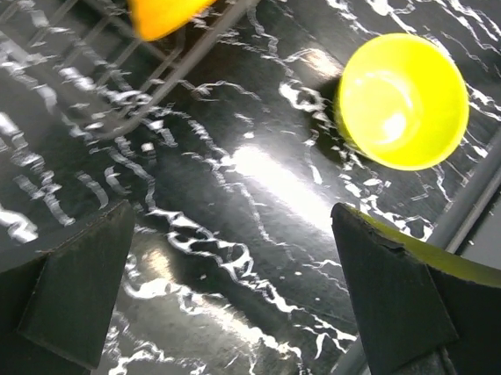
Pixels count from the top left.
Q: In terms of the image's left and right, which way does the yellow bowl at column 402, row 107 go to reach the dish rack at column 48, row 10?
A: left
Q: Toward the yellow bowl at column 402, row 107, does the dish rack at column 48, row 10 need to move up or down in the image?
A: down
Q: If the gripper travels 8 centimetres the way it's pointing, do its fingertips pass the point level with the yellow bowl at column 402, row 107? (Y/N)
A: N
